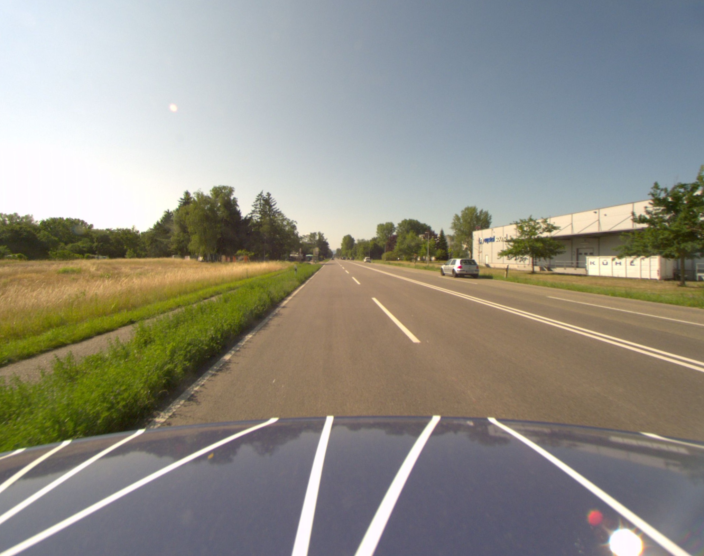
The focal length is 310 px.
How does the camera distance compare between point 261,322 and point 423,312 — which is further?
point 423,312

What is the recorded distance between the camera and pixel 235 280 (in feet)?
66.8

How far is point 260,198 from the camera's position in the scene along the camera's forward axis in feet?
218

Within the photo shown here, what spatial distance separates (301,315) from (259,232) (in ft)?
201

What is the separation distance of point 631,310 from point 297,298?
11.0 m

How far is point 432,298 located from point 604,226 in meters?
47.8

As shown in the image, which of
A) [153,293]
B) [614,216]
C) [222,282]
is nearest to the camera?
[153,293]

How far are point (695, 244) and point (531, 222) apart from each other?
15168mm

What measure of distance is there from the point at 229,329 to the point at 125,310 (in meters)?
5.82

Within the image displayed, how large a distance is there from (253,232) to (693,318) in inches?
2604

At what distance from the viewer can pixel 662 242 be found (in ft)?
64.7

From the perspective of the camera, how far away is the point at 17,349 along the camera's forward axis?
18.6ft

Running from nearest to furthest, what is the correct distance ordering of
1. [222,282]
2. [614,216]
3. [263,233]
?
[222,282] → [614,216] → [263,233]

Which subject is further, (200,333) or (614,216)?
(614,216)

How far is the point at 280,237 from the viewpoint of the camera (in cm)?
7023

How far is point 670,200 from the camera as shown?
65.9 feet

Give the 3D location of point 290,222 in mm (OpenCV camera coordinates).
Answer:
(-14504, -12659, 70253)

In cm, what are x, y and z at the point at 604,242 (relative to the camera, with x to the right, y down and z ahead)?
(3494, -507, 4656)

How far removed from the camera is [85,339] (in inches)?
258

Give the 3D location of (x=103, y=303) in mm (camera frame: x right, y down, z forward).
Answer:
(-7170, 719, 8558)

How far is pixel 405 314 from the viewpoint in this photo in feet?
29.3

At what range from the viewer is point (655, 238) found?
20091mm

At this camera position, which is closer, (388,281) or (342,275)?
(388,281)
